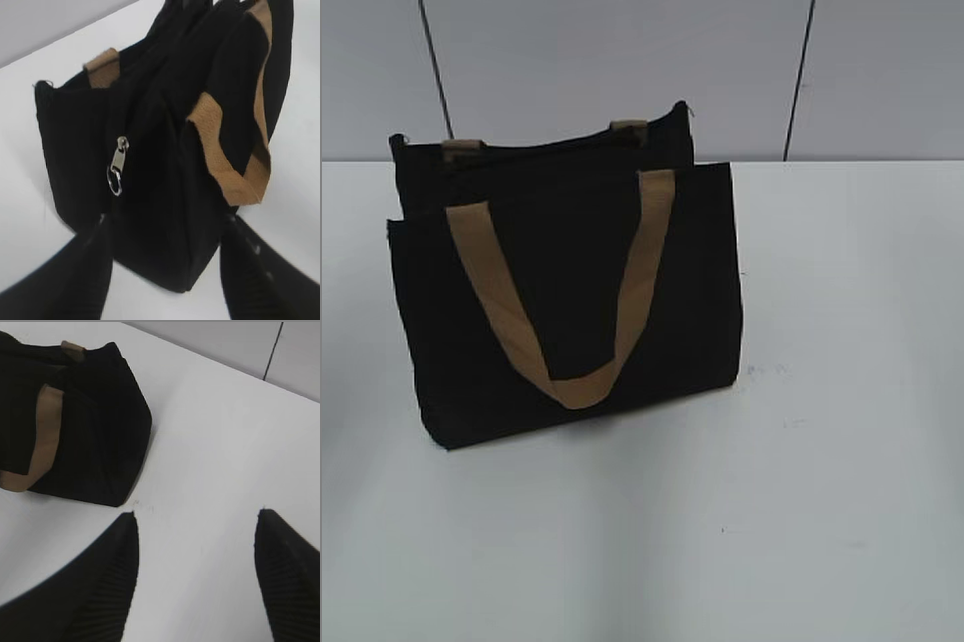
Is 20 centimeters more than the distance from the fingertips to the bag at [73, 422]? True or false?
false

